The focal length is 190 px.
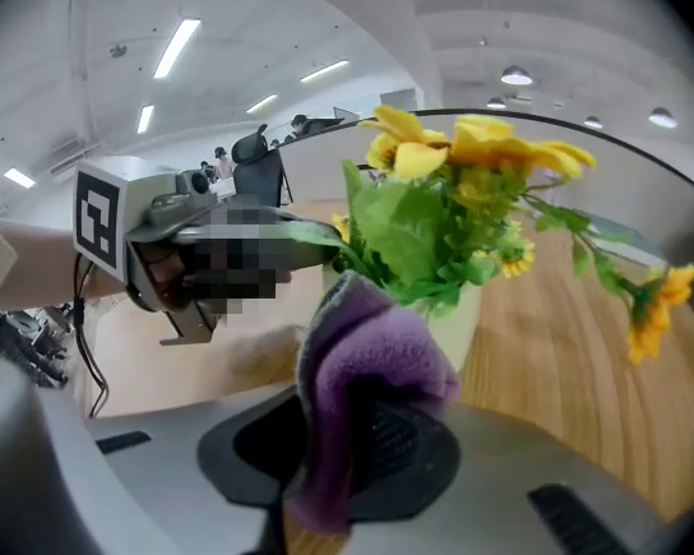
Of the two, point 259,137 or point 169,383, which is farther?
point 259,137

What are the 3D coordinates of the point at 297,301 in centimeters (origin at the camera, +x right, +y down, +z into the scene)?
(-6.1, 3.0, 23.3)

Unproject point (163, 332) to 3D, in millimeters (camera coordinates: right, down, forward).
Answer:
(-264, 79, 203)

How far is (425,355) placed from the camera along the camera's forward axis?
85 mm

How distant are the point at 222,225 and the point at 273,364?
0.130 metres

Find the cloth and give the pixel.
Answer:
[364,369]

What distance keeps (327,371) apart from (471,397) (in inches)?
4.67

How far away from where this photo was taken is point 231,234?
0.100 m

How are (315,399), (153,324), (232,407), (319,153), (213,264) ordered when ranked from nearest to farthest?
(232,407) → (315,399) → (213,264) → (153,324) → (319,153)

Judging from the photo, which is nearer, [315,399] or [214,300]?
[315,399]

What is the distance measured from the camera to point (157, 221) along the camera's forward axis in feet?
0.271

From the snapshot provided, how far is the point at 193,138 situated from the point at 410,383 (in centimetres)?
625.2

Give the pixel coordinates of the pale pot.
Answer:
[454, 324]

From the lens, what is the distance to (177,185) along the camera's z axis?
10.8cm

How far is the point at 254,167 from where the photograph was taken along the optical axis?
90.7 cm

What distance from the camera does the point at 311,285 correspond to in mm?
260

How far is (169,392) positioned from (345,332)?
0.208m

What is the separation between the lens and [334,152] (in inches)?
22.94

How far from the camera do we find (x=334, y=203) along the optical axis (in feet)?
2.038
